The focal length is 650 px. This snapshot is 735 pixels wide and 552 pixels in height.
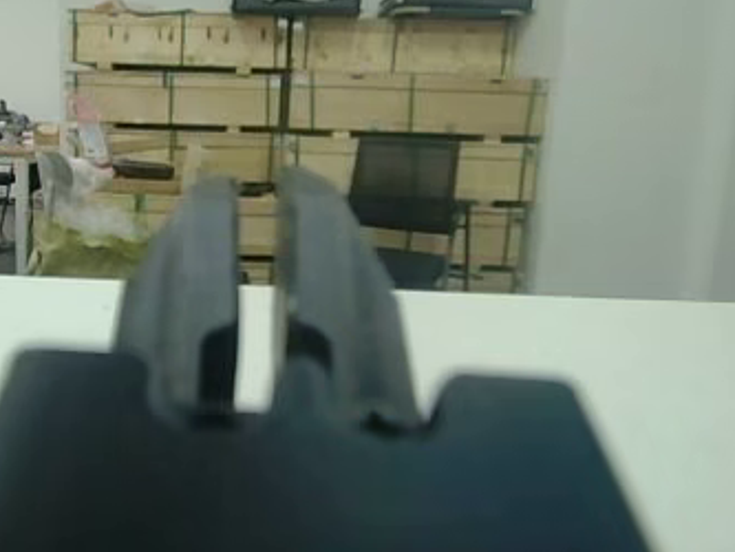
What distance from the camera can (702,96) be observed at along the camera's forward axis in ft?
9.146

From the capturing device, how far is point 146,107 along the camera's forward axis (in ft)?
9.829

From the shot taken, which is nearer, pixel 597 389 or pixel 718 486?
pixel 718 486

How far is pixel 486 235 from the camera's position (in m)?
3.065

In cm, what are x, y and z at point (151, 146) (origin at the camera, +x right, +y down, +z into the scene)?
(-104.4, -62.9, 302.4)

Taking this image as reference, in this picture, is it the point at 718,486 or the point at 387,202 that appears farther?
the point at 387,202

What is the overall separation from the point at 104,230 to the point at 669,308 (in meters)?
2.253

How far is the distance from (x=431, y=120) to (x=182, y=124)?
3.855ft

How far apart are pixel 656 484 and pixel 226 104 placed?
114.81 inches

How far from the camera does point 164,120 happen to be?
3009 mm

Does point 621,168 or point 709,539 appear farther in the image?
point 621,168

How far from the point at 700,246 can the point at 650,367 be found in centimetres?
262.8

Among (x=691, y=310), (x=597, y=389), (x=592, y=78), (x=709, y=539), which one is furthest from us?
(x=592, y=78)

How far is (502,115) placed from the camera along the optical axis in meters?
3.010

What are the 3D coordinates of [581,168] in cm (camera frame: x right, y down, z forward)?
(87.3, -44.9, 286.8)

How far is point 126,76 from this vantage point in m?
2.961

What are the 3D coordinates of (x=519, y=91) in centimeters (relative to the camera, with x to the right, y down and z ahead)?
(66.5, -82.0, 300.0)

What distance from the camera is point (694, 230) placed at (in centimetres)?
289.6

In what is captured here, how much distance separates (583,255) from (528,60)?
0.890 meters

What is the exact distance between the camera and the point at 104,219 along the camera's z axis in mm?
2547

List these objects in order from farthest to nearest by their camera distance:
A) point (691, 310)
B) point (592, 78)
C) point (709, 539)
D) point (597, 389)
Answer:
point (592, 78) > point (691, 310) > point (597, 389) > point (709, 539)

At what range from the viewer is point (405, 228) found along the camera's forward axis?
2.923 metres

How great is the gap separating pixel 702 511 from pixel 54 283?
1.947ft
